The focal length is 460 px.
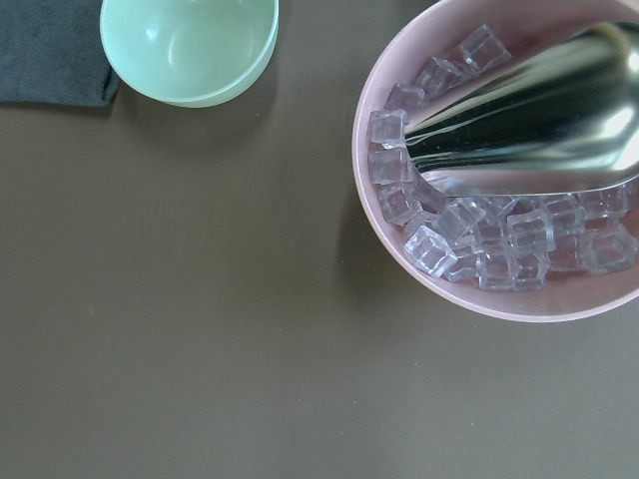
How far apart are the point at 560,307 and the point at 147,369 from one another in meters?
0.304

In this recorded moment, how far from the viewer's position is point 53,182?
0.396 metres

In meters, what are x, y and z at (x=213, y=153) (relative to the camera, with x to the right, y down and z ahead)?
(-0.089, -0.070, 0.383)

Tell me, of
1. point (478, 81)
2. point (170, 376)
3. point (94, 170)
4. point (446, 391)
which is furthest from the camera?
point (94, 170)

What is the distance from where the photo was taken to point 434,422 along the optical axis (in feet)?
1.124

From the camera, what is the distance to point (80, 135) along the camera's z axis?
0.398 m

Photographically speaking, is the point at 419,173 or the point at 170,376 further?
the point at 170,376

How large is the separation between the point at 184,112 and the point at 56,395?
0.257m

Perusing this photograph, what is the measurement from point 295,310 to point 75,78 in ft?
0.895

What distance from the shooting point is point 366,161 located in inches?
11.23

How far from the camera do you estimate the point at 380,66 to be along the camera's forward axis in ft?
0.902

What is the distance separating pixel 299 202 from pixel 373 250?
7.1 cm

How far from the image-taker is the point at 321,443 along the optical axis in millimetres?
350

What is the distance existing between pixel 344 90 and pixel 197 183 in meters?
0.143

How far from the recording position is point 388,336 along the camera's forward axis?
1.157 ft

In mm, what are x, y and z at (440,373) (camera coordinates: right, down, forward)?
(90, 102, 346)

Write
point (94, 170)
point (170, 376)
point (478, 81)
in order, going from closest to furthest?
point (478, 81)
point (170, 376)
point (94, 170)

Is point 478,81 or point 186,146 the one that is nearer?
point 478,81

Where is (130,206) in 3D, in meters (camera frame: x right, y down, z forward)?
(-0.159, -0.027, 0.386)

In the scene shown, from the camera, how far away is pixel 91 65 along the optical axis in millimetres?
393

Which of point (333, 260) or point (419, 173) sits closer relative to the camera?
point (419, 173)

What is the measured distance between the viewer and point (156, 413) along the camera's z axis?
0.367 m

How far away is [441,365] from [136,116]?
0.322 meters
